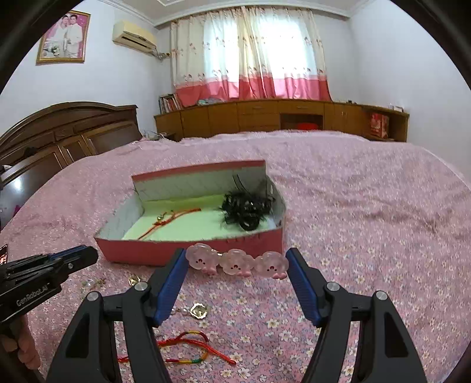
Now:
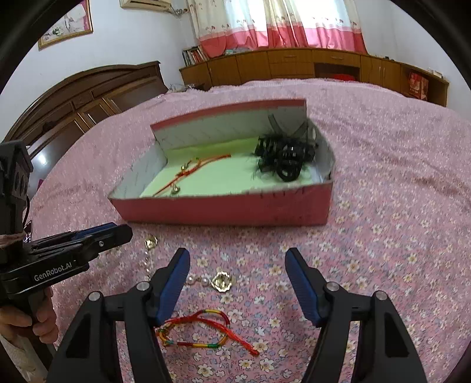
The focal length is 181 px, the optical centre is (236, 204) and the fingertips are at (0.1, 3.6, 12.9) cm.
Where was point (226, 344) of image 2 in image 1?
[207, 359]
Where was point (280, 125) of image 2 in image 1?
[243, 183]
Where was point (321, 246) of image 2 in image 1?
[277, 279]
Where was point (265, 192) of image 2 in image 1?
[229, 238]
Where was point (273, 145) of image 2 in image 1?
[236, 200]
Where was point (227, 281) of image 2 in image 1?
[203, 310]
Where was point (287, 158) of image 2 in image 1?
[248, 212]
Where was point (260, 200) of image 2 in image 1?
[225, 244]
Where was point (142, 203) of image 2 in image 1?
[127, 244]
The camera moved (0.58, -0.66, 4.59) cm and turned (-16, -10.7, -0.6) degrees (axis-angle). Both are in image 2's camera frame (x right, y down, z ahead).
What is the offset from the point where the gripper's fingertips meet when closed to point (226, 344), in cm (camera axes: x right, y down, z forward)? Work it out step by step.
Same point in image 1: (207, 359)
Lens distortion: too large to triangulate
Depth ≈ 11.0 cm
Right of the camera ≈ -0.8 cm
Down from the camera ≈ 10.9 cm
Offset = (right, down, depth) - fingertips = (-0.8, 10.9, 11.0) - (0.1, 3.6, 12.9) = (-0.9, 7.3, -1.9) cm
Between the fingers? no
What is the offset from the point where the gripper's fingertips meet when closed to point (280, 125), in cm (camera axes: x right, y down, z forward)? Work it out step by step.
Same point in image 1: (243, 183)
Lens distortion: small
Without the rotation = (243, 183) rotated by (16, 10.7, 0.6) degrees = (280, 127)
Parallax in y = 127 - 125 = 2 px, too small to triangulate
Depth ≈ 24.9 cm
Right of the camera ≈ 6.6 cm
Down from the camera ≈ -12.0 cm
Offset = (right, down, depth) - fingertips = (6.6, -12.0, 24.9) - (0.1, 3.6, 12.9) = (6.5, -15.6, 12.0) cm
Between the fingers? no
